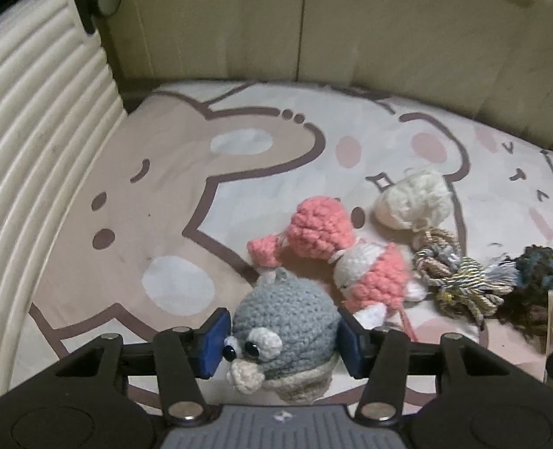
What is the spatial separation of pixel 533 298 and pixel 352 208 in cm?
18.8

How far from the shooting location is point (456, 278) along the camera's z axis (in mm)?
228

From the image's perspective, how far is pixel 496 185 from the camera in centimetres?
32.6

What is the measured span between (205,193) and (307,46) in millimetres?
220

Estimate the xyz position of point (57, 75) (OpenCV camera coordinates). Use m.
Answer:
(-0.212, -0.147, 0.238)

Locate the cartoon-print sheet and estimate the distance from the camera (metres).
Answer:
(178, 192), 0.303 metres

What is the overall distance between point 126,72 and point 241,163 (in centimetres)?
25.5

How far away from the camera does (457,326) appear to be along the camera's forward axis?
0.232 metres

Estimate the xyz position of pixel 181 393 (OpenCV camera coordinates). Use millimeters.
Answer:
(-22, 38, 65)

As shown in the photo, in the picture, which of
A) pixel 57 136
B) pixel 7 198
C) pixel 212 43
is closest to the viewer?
pixel 7 198

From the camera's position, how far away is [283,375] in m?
0.119

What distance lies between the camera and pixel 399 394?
0.063 metres

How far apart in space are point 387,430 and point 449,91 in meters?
0.431

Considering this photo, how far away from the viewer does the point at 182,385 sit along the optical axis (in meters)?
0.068

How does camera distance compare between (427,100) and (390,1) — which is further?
(427,100)

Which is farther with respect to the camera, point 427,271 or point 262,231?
point 262,231

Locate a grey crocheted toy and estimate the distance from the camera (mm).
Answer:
(281, 334), 119 mm

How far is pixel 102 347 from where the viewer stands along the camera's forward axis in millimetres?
81

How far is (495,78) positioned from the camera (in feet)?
1.051
